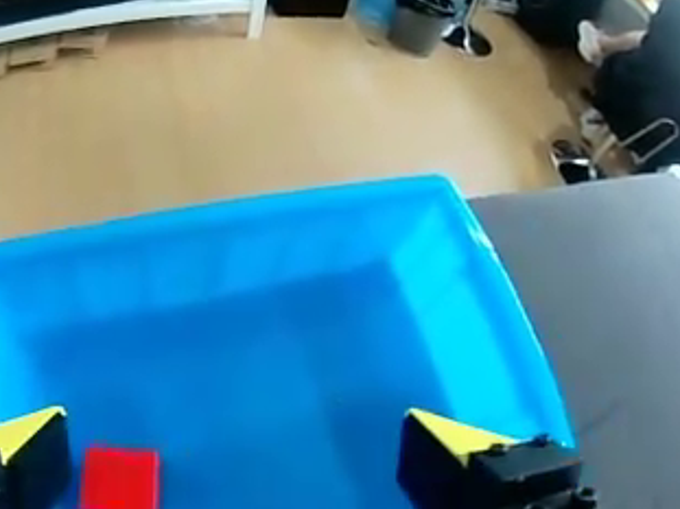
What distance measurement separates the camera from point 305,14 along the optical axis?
1.695 metres

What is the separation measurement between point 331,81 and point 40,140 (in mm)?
958

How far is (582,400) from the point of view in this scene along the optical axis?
0.274 meters

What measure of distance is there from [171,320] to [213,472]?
0.256 ft

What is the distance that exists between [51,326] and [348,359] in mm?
150

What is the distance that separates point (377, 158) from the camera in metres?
1.364

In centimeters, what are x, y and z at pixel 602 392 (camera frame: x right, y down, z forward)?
(19.5, 9.6, 28.3)

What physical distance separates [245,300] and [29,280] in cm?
11.0

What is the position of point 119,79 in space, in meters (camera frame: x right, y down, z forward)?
(-0.666, -0.555, 1.240)

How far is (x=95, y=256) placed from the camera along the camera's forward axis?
16.1 cm

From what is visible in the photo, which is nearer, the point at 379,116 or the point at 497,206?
the point at 497,206

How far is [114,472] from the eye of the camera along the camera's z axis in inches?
5.76

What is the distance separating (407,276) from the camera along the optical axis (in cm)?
26.4

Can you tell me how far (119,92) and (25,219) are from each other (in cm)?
51.7

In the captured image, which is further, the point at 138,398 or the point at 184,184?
the point at 184,184

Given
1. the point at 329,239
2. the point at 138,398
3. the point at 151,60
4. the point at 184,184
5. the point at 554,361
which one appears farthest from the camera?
the point at 151,60

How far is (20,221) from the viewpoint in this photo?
907 millimetres

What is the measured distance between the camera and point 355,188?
8.05 inches

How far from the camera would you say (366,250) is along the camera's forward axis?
0.807 feet

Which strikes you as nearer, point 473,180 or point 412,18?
point 473,180

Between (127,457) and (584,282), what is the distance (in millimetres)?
334

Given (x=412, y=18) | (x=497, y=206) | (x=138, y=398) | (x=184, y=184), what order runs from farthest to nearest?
1. (x=412, y=18)
2. (x=184, y=184)
3. (x=497, y=206)
4. (x=138, y=398)

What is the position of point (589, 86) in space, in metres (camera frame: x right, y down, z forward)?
(1.469, -0.912, 2.221)
